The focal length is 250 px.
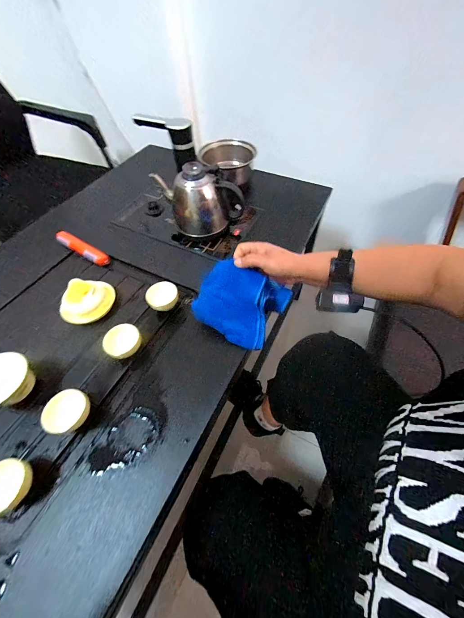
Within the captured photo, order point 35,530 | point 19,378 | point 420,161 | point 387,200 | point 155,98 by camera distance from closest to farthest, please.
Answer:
point 35,530
point 19,378
point 420,161
point 387,200
point 155,98

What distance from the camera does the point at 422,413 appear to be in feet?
0.85

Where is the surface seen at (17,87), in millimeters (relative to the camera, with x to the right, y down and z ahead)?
(-811, -842, 979)

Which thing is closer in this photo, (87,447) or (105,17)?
(87,447)

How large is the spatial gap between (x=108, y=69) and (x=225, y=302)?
44.12 inches

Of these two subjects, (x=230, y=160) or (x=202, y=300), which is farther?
(x=230, y=160)

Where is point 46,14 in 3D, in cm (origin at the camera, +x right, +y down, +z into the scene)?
(-62.1, -99.7, 85.9)

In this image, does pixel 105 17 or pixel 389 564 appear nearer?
pixel 389 564

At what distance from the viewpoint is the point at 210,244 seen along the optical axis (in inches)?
25.10

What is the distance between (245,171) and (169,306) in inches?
17.78

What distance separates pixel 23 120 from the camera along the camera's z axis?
1.03 metres

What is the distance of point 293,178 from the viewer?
781 mm

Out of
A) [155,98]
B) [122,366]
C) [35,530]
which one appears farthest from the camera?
[155,98]

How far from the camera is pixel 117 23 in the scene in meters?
0.85

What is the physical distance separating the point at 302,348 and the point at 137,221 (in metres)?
0.56

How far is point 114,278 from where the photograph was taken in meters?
0.59

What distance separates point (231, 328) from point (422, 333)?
1.011 ft

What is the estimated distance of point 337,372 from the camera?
0.46 m

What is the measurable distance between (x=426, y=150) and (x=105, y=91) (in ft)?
3.84

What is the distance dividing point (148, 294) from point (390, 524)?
0.47 m

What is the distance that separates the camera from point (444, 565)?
17.6 centimetres

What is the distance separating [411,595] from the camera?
0.18 meters

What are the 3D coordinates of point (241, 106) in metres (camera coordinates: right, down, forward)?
(0.032, -0.634, 0.777)
